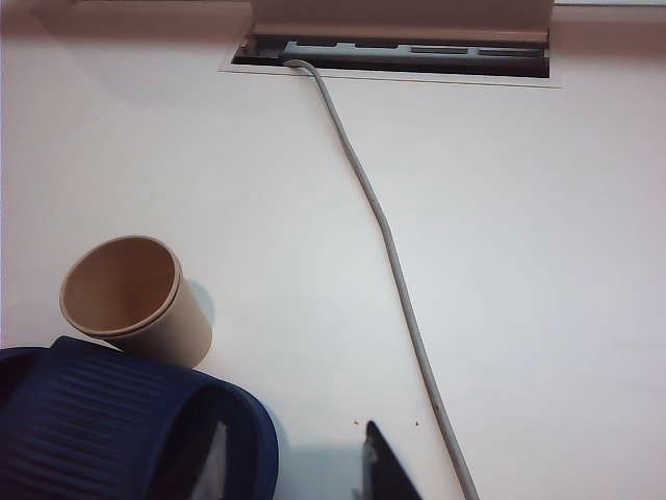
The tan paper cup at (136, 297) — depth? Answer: Roughly 35.8 cm.
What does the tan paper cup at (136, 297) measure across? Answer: 7.2 cm
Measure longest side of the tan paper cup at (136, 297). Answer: Best guess, 10.3 cm.
